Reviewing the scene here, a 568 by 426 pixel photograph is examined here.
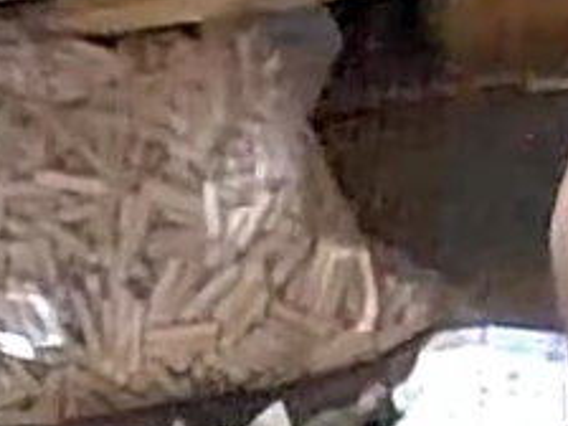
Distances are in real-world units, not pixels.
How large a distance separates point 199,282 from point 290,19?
0.716ft

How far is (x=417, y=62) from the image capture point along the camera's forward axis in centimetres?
110.0

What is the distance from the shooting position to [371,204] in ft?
3.814

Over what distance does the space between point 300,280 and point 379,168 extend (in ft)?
0.767

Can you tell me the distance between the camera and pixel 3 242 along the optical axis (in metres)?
0.895

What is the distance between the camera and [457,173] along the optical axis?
1.166 meters

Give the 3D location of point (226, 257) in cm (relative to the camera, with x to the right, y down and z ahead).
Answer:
(-3.1, 2.4, 91.3)

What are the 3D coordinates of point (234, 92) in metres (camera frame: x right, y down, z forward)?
(-0.030, -0.071, 1.003)

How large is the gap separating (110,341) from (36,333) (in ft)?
0.131

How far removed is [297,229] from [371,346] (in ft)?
0.272

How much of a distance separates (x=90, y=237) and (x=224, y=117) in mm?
123

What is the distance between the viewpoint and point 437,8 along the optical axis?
107.2 cm

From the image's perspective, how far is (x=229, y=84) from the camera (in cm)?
101.0

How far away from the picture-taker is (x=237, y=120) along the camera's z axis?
0.980 meters

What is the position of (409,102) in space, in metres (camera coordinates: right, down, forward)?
(0.082, -0.072, 1.121)

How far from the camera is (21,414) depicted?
91.7 cm

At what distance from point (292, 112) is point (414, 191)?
0.180m

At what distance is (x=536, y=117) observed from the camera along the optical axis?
1.150 meters
